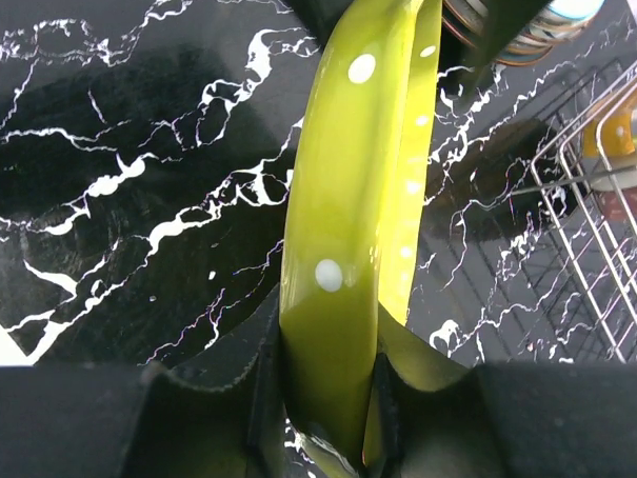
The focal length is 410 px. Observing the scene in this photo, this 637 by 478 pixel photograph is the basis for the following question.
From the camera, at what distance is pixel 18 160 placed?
17.8 cm

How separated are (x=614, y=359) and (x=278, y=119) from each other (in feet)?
1.25

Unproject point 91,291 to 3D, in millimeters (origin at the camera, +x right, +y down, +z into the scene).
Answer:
(-101, 23, 184)

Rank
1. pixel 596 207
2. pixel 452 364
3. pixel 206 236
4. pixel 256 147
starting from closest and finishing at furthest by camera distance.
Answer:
pixel 452 364, pixel 206 236, pixel 256 147, pixel 596 207

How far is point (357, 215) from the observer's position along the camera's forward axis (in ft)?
0.29

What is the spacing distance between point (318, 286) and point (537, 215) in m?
0.32

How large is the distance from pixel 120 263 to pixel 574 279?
1.209 feet

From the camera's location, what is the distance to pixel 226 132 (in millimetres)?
225

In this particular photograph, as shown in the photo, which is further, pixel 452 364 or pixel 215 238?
pixel 215 238

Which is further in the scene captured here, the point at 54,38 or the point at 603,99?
the point at 603,99

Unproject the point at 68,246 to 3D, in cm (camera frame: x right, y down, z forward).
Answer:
(-11.0, 0.4, 18.2)

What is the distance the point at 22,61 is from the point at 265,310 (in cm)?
16.5

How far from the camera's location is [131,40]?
0.679 ft

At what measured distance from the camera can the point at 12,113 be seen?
17.9cm

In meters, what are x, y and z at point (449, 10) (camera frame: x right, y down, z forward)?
(0.091, -0.159, 0.284)

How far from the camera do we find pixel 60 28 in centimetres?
19.2

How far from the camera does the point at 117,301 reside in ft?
0.62

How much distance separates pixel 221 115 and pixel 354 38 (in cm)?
14.4

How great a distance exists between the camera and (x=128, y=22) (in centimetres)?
20.8

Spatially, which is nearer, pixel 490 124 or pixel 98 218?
pixel 98 218

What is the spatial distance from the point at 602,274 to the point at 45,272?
1.462ft

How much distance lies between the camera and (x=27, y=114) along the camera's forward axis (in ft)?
0.59

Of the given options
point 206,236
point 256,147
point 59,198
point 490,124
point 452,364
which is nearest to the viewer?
point 452,364
